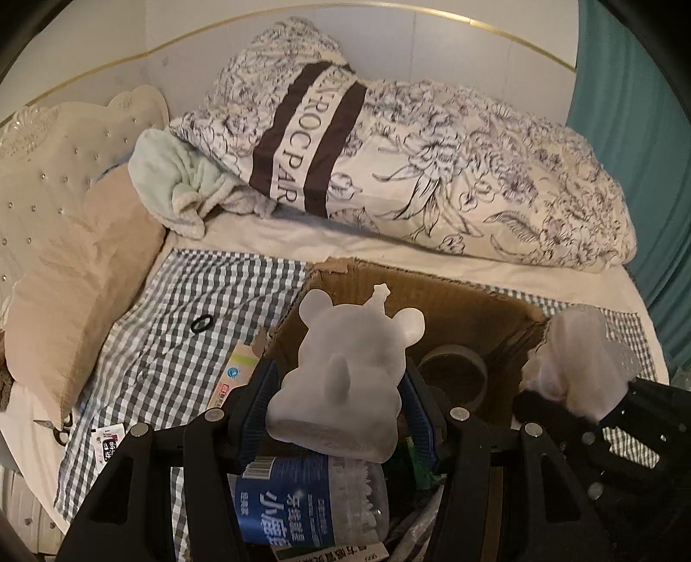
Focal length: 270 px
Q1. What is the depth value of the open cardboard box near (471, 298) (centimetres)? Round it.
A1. About 21 cm.

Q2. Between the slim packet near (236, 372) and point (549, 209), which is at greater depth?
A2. Point (549, 209).

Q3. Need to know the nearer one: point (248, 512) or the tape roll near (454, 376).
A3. Point (248, 512).

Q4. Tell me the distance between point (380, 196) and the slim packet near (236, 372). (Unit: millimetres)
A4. About 312 mm.

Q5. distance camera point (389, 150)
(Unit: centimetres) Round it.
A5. About 36 cm.

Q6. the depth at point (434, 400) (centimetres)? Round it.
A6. About 8 cm.

